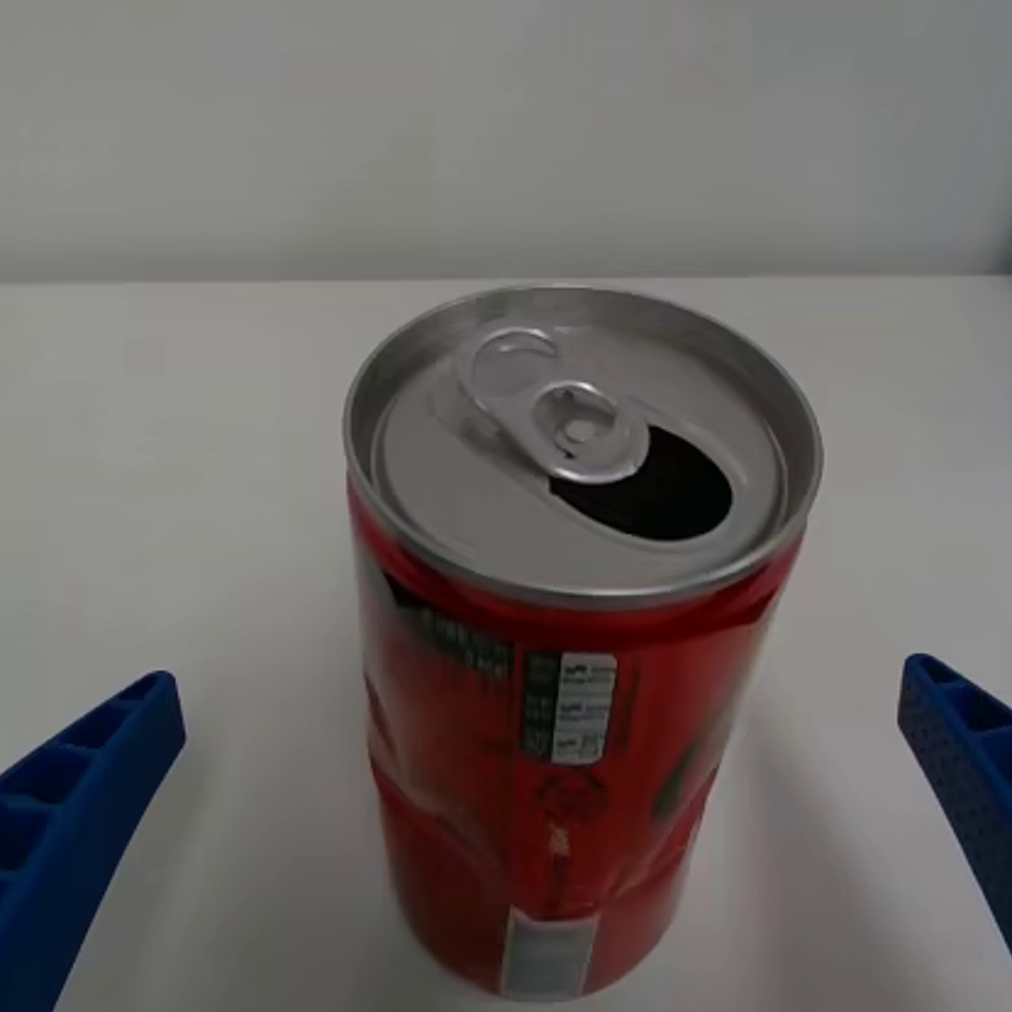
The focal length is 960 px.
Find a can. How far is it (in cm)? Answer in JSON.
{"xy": [566, 566], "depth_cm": 9.2}
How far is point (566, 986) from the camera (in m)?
0.145
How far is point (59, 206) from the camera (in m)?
0.308
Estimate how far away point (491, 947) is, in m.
0.137
